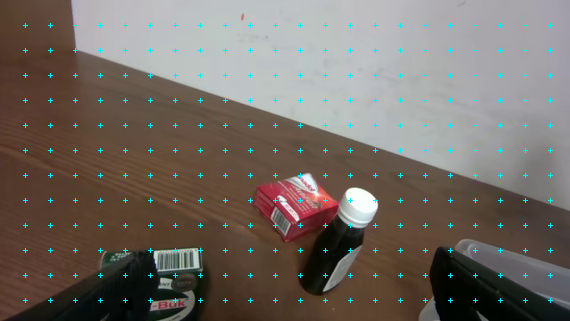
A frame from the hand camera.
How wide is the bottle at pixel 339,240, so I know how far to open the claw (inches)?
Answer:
About 1.5 in
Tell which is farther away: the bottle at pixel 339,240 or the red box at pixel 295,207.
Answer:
The red box
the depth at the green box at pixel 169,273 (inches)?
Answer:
About 7.8 in
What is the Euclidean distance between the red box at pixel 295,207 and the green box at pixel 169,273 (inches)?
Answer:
About 6.4 in
